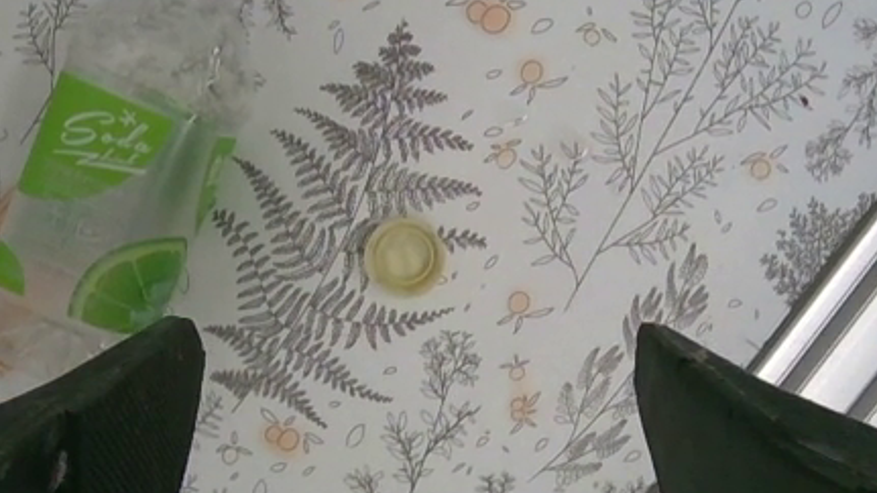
Input: In terms of the image's left and right, which way does the slim bottle go to reach the loose cap at (407, 255)?
A: left
B: right
Output: B
Input: Would you say the loose cap at (407, 255) is wider than 14 millimetres?
A: Yes
B: No
Output: A
